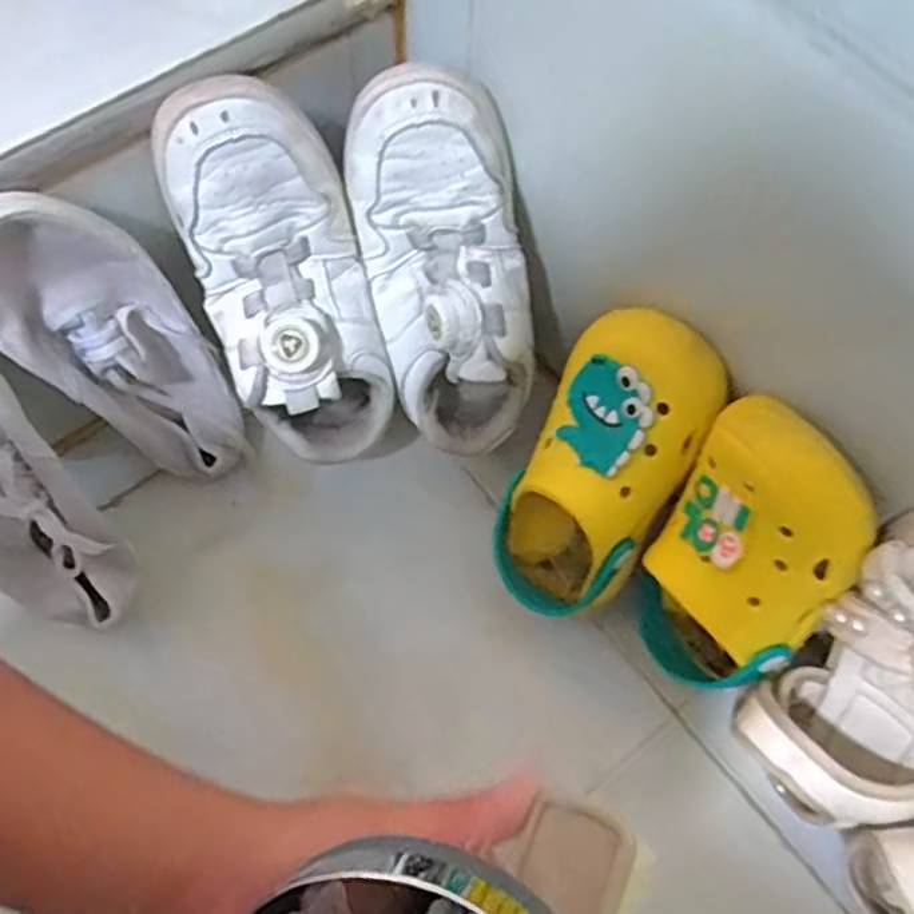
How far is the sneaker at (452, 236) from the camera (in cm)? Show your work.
Opposite edges: (407, 62), (480, 455)
Physical size across the view: about 20.6 cm
Size in pixels = sqrt((480 - 407)^2 + (455 - 62)^2) = 400 px
Focal length: about 820 px
Depth = focal length * physical size / size in pixels = 820 * 20.6 / 400 = 42.2 cm
